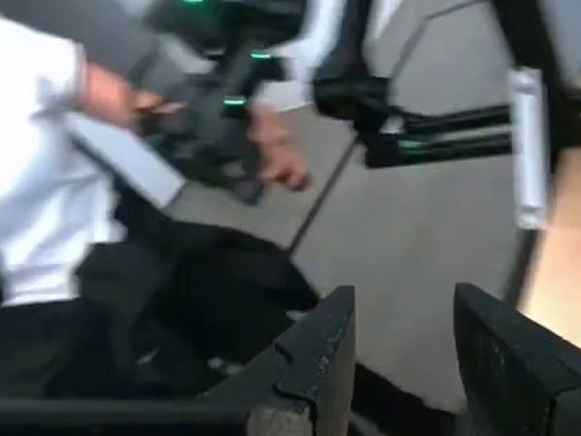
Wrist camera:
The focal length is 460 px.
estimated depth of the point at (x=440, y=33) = 2.47 m
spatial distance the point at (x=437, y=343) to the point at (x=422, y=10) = 2.31 m
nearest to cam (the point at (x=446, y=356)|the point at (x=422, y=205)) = the point at (x=446, y=356)
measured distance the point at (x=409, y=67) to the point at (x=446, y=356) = 1.69 m
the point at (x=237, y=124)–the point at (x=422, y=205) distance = 1.46 m
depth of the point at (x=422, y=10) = 2.84 m
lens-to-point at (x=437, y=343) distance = 1.35 m
